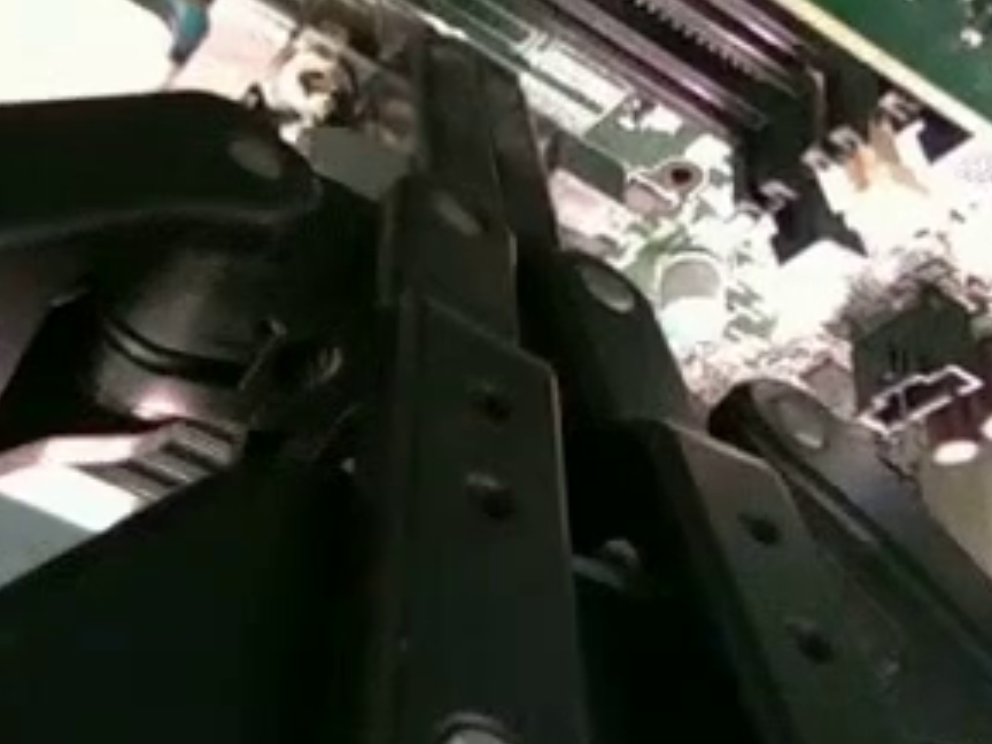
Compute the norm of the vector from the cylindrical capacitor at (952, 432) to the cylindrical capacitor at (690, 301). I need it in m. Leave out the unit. 0.040
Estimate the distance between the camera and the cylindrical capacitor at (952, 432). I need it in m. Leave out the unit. 0.174
